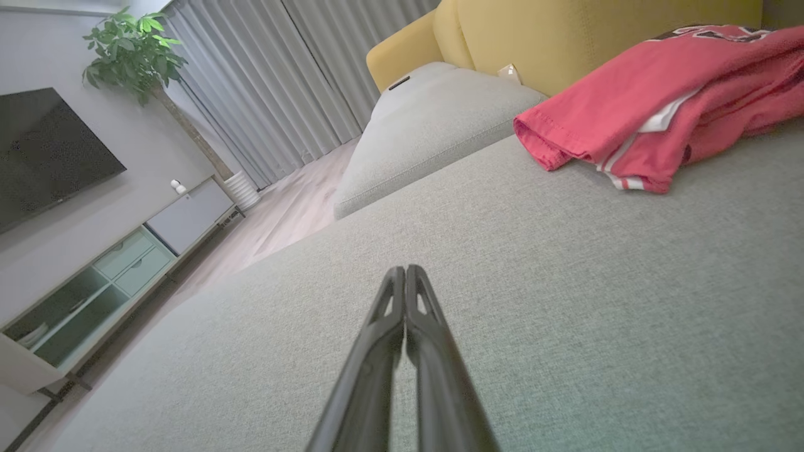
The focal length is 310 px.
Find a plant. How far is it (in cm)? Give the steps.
Pixel: (135, 64)
Edge pixels: (93, 85), (160, 35)
Size in the image = sqrt((160 - 93)^2 + (85 - 35)^2) = 84 px
Actual size ≈ 72.8 cm
Depth = focal length * actual size / size in the image = 310 * 72.8 / 84 = 268.7 cm
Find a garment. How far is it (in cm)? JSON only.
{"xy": [735, 60], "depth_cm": 19.6}
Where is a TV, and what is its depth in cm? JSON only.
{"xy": [57, 161], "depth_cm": 195.4}
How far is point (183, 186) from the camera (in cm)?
299.2
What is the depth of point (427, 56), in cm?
253.4
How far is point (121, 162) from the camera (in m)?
2.491
